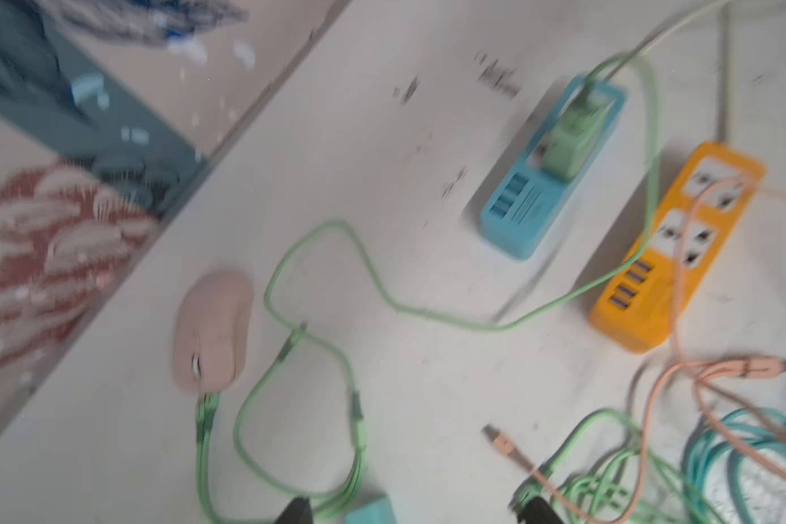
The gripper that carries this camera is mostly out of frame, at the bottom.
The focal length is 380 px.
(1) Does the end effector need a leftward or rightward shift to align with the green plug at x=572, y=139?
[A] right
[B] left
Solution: A
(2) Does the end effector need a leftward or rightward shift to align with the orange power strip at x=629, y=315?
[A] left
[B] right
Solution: B
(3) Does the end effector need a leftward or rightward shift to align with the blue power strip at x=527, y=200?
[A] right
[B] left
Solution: A
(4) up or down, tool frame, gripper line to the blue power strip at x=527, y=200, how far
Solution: 0.6 in up
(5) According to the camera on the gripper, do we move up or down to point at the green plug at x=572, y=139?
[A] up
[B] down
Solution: A
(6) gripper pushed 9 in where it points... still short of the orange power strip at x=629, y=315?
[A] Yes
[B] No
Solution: B
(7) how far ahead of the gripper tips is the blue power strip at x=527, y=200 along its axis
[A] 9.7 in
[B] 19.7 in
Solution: A
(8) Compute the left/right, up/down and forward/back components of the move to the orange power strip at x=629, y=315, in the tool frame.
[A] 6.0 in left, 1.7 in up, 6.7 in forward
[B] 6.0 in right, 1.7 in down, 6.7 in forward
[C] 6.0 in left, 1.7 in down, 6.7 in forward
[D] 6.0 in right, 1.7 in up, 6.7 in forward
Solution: B
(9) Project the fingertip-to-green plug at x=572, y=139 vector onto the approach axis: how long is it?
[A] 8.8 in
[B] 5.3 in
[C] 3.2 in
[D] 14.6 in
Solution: A
